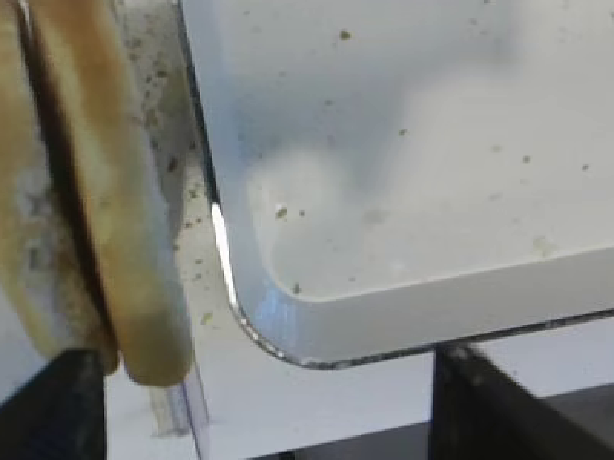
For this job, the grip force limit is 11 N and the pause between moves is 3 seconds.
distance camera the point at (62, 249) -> 5.3 inches
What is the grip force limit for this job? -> The grip force limit is 11 N.
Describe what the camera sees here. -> A white tray with rounded corners and a dark rim fills much of the view, with small specks scattered across it. On the left are long tan-brown pieces lying side by side on a pale surface. Blurry dark shapes, probably the gripper's fingers, show at the bottom left and bottom right.
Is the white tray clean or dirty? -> It is dirty, with small crumbs or specks scattered over it.
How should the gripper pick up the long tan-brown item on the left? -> Grip it gently across its narrow width, so it isn't crushed if it turns out to be soft.
